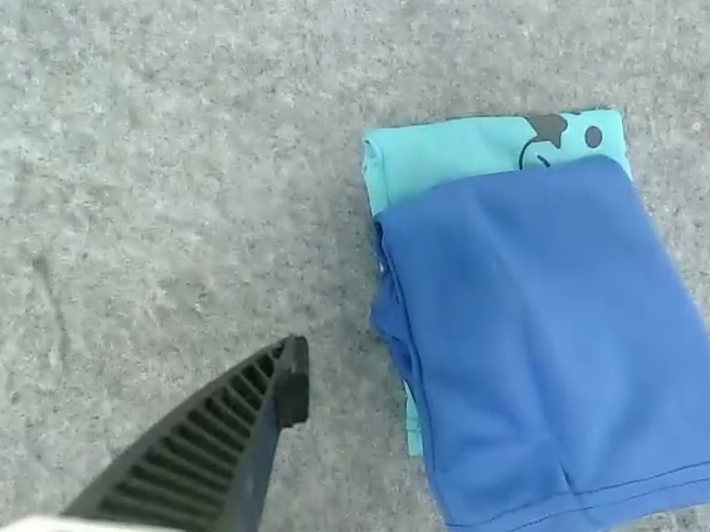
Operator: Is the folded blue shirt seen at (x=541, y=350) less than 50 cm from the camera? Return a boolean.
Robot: true
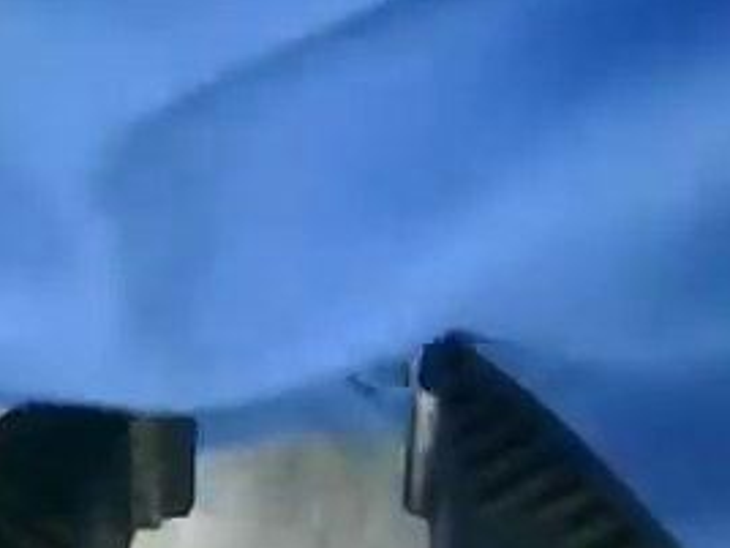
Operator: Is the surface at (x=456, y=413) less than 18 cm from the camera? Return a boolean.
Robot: true
